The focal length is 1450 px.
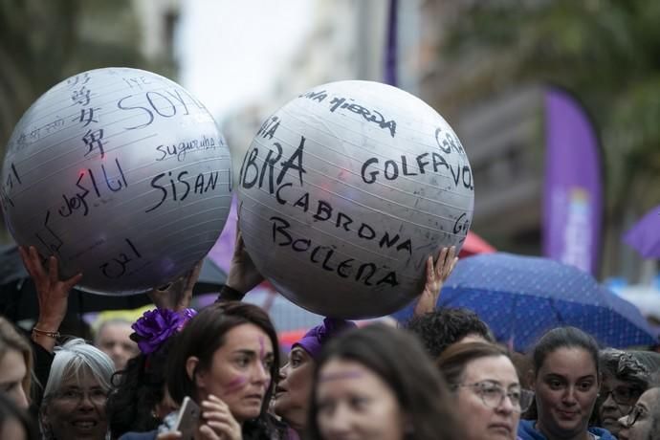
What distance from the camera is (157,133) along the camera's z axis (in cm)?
516

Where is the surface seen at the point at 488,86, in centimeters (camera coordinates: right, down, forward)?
(319, -269, 2917)

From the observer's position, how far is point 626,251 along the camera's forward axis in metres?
30.4

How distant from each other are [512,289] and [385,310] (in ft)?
9.65

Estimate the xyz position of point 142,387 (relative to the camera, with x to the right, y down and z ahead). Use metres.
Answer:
(-0.61, 0.55, 4.72)

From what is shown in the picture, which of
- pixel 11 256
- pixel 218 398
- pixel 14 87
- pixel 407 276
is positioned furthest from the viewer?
pixel 14 87

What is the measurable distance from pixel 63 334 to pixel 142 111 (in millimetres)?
1689

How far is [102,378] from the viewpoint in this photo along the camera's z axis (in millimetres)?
5430

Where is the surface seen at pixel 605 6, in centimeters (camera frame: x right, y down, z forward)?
(465, -362, 2452)

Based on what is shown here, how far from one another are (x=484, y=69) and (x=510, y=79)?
2.32 m

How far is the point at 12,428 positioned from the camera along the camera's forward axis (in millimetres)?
3543

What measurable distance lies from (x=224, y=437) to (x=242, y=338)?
1.03 ft

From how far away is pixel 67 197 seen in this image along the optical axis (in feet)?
16.6

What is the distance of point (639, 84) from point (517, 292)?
666 inches

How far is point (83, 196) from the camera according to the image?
16.6ft

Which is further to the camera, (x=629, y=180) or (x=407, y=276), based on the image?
(x=629, y=180)

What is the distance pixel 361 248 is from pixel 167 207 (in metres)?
0.76

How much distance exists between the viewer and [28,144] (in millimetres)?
5199

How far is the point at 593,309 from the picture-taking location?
787 cm

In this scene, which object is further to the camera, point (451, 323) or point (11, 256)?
point (11, 256)

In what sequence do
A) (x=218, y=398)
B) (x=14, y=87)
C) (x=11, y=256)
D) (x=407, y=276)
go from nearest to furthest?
(x=218, y=398), (x=407, y=276), (x=11, y=256), (x=14, y=87)

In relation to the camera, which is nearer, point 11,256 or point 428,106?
point 428,106

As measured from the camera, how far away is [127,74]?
17.6 ft
